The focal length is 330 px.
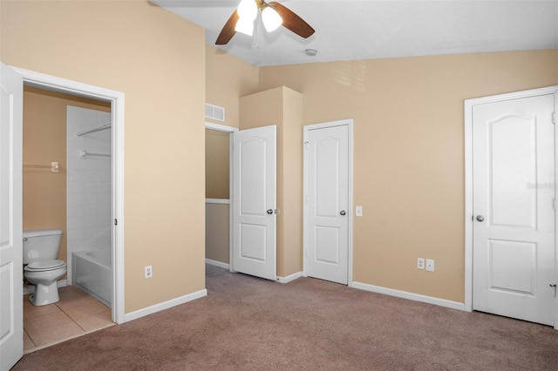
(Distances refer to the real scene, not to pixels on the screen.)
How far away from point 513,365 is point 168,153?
11.0ft

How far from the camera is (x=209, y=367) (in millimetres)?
2240

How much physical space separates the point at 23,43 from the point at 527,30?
3.91 meters

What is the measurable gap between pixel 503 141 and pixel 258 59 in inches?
123

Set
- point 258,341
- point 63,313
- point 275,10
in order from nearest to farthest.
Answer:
point 275,10
point 258,341
point 63,313

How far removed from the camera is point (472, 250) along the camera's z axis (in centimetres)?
326

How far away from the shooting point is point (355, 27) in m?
3.15

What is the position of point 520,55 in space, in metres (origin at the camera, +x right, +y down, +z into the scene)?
(2.22, -1.20, 3.00)

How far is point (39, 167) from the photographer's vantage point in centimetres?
389

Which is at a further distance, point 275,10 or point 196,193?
point 196,193

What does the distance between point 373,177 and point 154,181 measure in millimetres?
2446

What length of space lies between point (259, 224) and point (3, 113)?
2882 millimetres

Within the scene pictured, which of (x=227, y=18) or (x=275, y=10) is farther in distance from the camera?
(x=227, y=18)

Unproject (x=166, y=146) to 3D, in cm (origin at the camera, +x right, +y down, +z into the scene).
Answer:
(-114, -39, 330)

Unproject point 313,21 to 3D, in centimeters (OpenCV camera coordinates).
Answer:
(33, -158, 313)

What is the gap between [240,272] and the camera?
4.62 metres

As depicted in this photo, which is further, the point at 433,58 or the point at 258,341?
the point at 433,58

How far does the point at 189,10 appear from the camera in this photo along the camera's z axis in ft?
10.7

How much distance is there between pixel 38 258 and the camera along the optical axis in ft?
12.4

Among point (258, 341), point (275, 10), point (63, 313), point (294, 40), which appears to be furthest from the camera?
point (294, 40)

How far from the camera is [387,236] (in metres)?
3.77

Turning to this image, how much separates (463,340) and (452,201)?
4.40ft

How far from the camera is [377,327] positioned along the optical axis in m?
2.89
